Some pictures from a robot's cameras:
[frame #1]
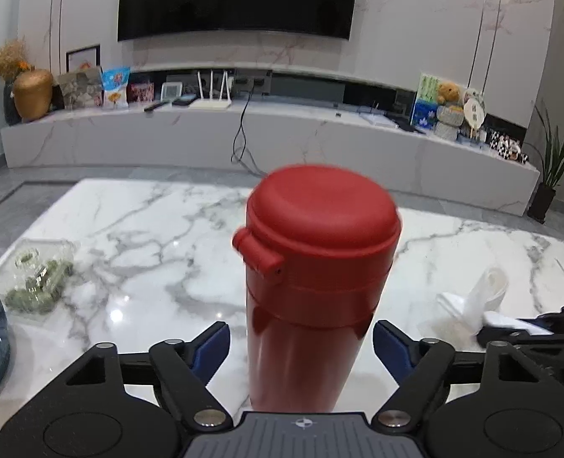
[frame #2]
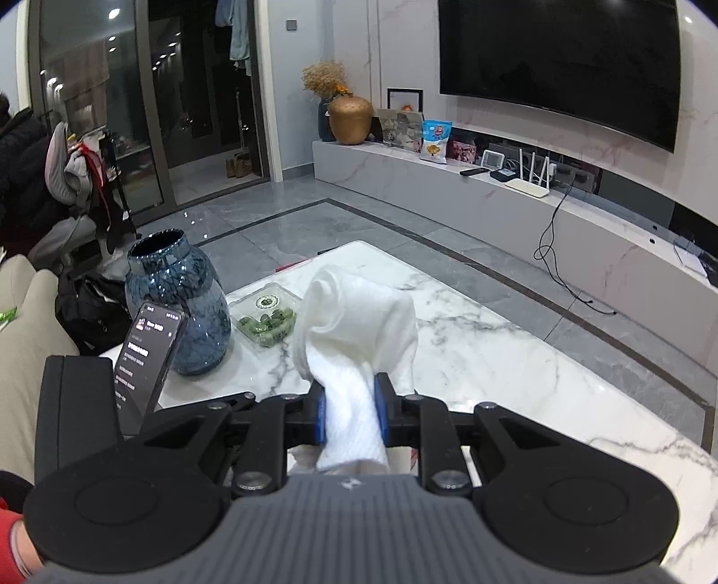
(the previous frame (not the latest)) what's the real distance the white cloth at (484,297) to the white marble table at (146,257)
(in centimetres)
approx. 33.4 cm
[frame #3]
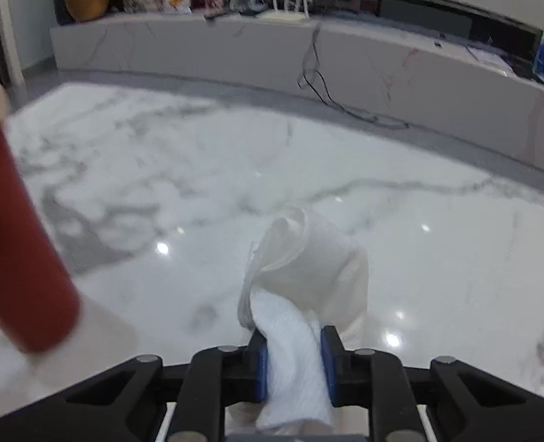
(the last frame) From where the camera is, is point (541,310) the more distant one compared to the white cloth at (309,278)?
yes
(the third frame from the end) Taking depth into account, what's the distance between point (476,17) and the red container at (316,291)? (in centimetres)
approx. 176.0 cm
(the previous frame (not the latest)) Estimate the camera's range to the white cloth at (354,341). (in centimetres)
approx. 13.3 cm
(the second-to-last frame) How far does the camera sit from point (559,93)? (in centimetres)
approx. 98.1 cm
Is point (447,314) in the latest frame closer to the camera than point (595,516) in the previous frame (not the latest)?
no
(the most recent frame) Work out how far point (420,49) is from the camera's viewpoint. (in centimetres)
approx. 107.1 cm
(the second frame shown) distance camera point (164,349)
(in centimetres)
approx. 27.4 cm
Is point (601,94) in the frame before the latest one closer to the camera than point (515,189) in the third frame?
no
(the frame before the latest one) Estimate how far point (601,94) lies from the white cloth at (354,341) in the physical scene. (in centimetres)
approx. 144.8 cm
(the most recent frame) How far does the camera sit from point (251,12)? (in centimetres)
approx. 136.5 cm
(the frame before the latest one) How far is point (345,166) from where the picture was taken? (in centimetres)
approx. 203.8 cm
